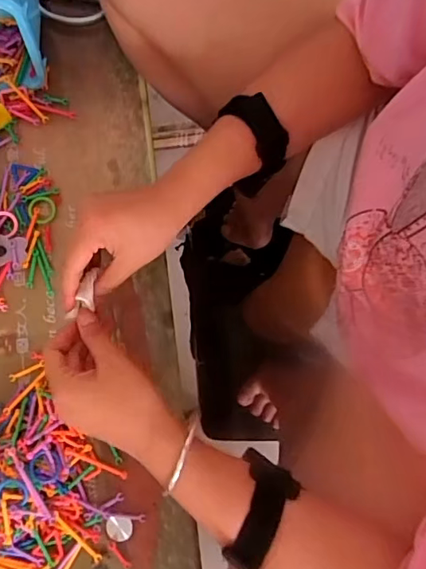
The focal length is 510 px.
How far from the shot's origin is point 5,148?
0.52 metres

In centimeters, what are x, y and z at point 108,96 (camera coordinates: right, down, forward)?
(-11.9, -21.3, 54.7)

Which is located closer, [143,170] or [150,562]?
[150,562]

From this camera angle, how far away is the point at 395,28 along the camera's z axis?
1.173 feet

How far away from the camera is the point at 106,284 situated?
41.3 centimetres

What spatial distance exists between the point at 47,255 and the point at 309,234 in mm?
274

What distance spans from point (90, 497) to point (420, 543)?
0.932ft

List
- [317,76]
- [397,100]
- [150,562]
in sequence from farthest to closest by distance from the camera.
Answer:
[150,562], [317,76], [397,100]

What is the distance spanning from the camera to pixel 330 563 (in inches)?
13.55

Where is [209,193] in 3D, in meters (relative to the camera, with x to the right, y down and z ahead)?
(-0.005, -0.076, 0.417)

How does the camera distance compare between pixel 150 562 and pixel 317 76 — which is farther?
pixel 150 562

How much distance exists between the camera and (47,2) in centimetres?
54.0

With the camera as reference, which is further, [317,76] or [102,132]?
[102,132]

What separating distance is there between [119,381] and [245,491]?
0.380ft

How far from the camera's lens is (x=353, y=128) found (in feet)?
1.51

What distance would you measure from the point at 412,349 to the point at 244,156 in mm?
191

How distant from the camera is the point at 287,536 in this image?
0.35 meters

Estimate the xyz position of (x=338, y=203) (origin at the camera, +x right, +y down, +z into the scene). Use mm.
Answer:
(113, -78, 497)

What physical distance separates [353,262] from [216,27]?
0.779 feet

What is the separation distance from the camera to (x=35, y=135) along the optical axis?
20.75 inches

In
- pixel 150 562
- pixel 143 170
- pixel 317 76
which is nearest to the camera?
pixel 317 76

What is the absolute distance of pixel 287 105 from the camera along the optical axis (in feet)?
1.41

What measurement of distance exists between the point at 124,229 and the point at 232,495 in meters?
0.20
